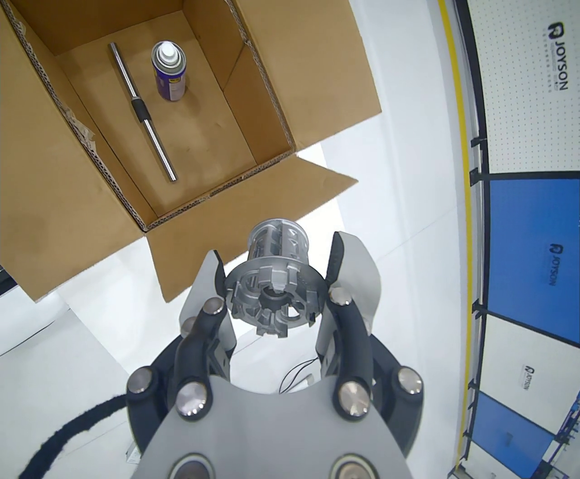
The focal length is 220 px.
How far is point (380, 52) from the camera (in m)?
1.26
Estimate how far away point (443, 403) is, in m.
2.54
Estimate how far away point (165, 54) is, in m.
0.27
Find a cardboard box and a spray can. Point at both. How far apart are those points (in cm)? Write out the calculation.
Cardboard box: at (278, 75), depth: about 27.8 cm
Spray can: at (168, 59), depth: about 27.3 cm
Difference in the image plane: about 14.8 cm
Depth difference = 27.8 - 27.3 = 0.5 cm
Distance = sqrt(difference in the image plane^2 + depth difference^2) = sqrt(14.8^2 + 0.5^2) = 14.8 cm
